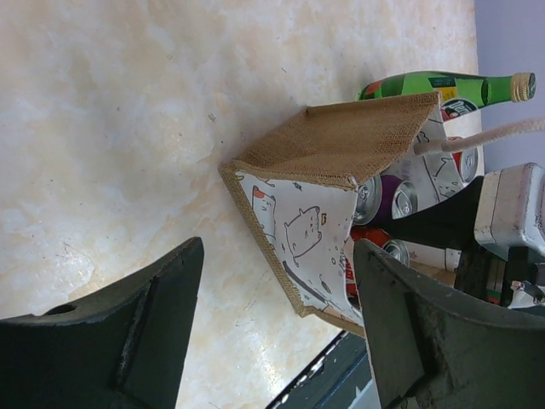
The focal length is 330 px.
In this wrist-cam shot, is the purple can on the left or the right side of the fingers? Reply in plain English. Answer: To center on the purple can, the arm must translate right.
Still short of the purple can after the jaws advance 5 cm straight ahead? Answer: yes
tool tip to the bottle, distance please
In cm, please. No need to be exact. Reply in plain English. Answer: The gap between the jaw tips and the bottle is about 32 cm.
